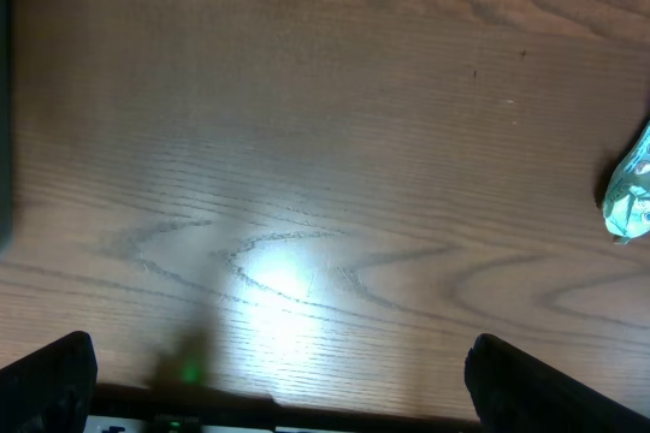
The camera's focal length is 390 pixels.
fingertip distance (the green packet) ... 34.7 centimetres.
